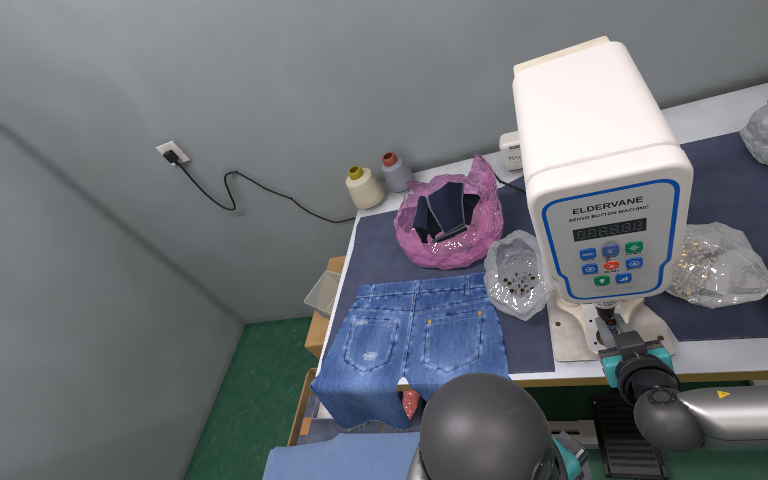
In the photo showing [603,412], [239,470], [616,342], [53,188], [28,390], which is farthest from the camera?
[239,470]

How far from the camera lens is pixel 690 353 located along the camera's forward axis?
0.673m

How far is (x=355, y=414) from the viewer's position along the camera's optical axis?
0.992 metres

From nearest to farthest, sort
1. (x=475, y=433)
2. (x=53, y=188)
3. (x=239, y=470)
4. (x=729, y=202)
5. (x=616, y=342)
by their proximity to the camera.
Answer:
(x=475, y=433) → (x=616, y=342) → (x=729, y=202) → (x=53, y=188) → (x=239, y=470)

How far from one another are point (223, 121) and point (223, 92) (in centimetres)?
10.7

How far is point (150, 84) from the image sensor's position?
4.067 ft

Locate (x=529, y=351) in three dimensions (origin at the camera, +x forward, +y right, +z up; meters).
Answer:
(0.785, 0.279, -0.214)

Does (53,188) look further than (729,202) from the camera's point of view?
Yes

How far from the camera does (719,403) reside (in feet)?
1.418

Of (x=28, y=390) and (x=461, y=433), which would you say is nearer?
(x=461, y=433)

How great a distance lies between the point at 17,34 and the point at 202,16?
59.1cm

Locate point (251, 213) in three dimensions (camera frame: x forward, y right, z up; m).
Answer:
(1.622, -0.524, 0.105)

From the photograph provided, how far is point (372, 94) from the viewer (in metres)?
1.163

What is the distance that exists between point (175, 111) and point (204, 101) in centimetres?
12.0

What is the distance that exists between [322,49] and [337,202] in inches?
22.05

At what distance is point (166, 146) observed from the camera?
1406 millimetres

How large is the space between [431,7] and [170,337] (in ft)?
5.791

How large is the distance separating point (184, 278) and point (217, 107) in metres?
1.084

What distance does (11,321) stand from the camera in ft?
4.539

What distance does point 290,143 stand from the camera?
1.334 m

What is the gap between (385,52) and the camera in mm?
1068

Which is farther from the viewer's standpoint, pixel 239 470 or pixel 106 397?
pixel 239 470

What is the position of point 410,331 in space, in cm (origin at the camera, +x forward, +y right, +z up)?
(92.2, 6.0, -20.6)
